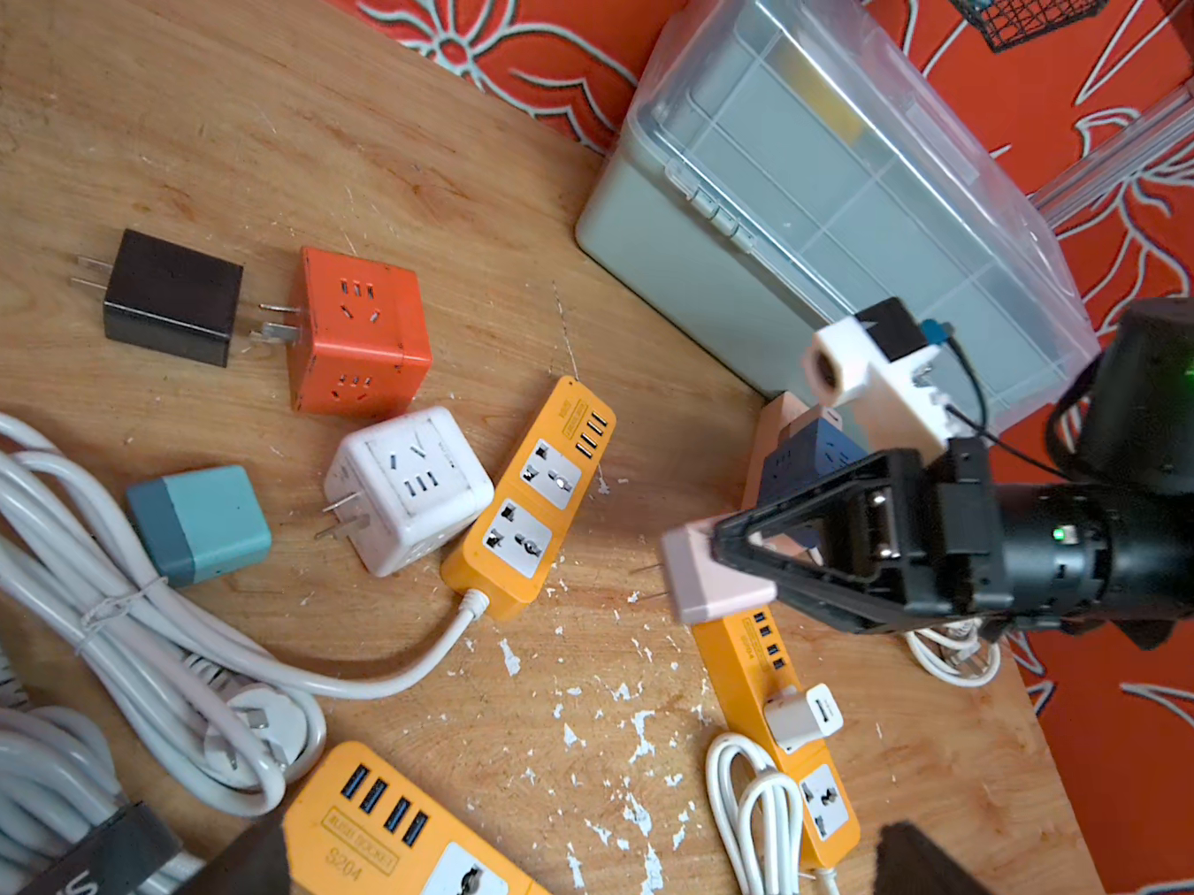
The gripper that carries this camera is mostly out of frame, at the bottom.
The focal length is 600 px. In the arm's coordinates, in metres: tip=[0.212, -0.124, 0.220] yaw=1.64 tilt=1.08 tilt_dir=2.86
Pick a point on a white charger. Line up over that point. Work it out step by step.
White charger: pixel (408, 488)
Where the gripper would land: (324, 860)
Offset right in the image ~ 0.004 m
Offset up in the image ~ 0.142 m
Image right, in the arm's axes = (cos(yaw), sin(yaw)) = (cos(1.64), sin(1.64)) = (-0.069, 0.998)
Image up, in the arm's axes = (-sin(yaw), cos(yaw)) = (-0.998, -0.069)
Move = offset right * image right + offset up * image up = 0.004 * (-0.069, 0.998) + 0.142 * (-0.998, -0.069) = (-0.142, -0.006) m
New position = tip + move = (0.212, -0.124) + (-0.142, -0.006) = (0.070, -0.130) m
Distance to move = sqrt((-0.142)**2 + (-0.006)**2) = 0.142 m
Lined up already (within 0.02 m)? 0.142 >= 0.02, so no
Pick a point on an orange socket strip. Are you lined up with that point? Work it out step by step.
Orange socket strip: pixel (384, 856)
Where the gripper would land: (324, 860)
Offset right in the image ~ 0.022 m
Offset up in the image ~ 0.001 m
Image right, in the arm's axes = (cos(yaw), sin(yaw)) = (cos(1.64), sin(1.64)) = (-0.069, 0.998)
Image up, in the arm's axes = (-sin(yaw), cos(yaw)) = (-0.998, -0.069)
Move = offset right * image right + offset up * image up = 0.022 * (-0.069, 0.998) + 0.001 * (-0.998, -0.069) = (-0.003, 0.022) m
New position = tip + move = (0.212, -0.124) + (-0.003, 0.022) = (0.209, -0.102) m
Distance to move = sqrt((-0.003)**2 + 0.022**2) = 0.022 m
Lined up (within 0.02 m)? 0.022 >= 0.02, so no
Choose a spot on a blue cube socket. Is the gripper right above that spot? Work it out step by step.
Blue cube socket: pixel (202, 521)
Where the gripper would land: (324, 860)
Offset right in the image ~ -0.072 m
Offset up in the image ~ 0.118 m
Image right, in the arm's axes = (cos(yaw), sin(yaw)) = (cos(1.64), sin(1.64)) = (-0.069, 0.998)
Image up, in the arm's axes = (-sin(yaw), cos(yaw)) = (-0.998, -0.069)
Move = offset right * image right + offset up * image up = -0.072 * (-0.069, 0.998) + 0.118 * (-0.998, -0.069) = (-0.113, -0.080) m
New position = tip + move = (0.212, -0.124) + (-0.113, -0.080) = (0.099, -0.204) m
Distance to move = sqrt((-0.113)**2 + (-0.080)**2) = 0.138 m
Lined up (within 0.02 m)? 0.138 >= 0.02, so no
